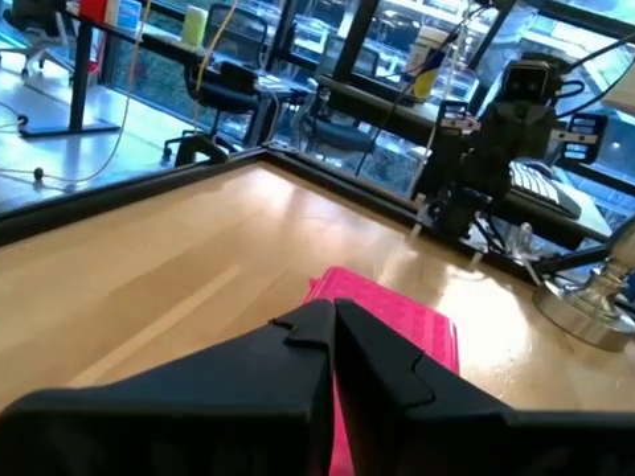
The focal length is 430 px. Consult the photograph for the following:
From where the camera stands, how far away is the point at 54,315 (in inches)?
11.63

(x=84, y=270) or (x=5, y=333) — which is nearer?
(x=5, y=333)

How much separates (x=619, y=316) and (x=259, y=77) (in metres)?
1.78

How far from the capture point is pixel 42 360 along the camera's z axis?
25.9 cm

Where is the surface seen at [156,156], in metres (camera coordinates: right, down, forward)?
(-1.131, -0.571, 2.923)

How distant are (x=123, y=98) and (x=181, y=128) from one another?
0.65m

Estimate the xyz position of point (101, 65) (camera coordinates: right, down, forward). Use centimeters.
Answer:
(-187.5, -149.7, 355.5)

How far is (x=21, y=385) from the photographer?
0.24 metres

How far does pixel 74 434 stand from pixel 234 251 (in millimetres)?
444

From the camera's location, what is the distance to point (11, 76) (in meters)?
3.30

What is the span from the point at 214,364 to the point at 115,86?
13.760ft

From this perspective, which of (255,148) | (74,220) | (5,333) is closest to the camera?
(5,333)

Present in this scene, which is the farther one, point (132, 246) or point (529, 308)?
point (529, 308)

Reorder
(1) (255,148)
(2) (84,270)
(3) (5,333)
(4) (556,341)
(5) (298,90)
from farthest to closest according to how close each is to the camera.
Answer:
(5) (298,90) > (1) (255,148) > (4) (556,341) > (2) (84,270) > (3) (5,333)

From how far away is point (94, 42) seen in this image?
2.68m

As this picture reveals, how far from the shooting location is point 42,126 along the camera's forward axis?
8.806 ft

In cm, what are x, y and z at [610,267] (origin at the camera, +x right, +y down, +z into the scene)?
(39.9, 4.1, 61.7)

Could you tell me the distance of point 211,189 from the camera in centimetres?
60.0

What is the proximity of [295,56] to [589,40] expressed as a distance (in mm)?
2066

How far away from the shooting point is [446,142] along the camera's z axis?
1.895 feet

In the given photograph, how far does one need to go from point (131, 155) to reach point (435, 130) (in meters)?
2.65

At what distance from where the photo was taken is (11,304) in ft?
0.94
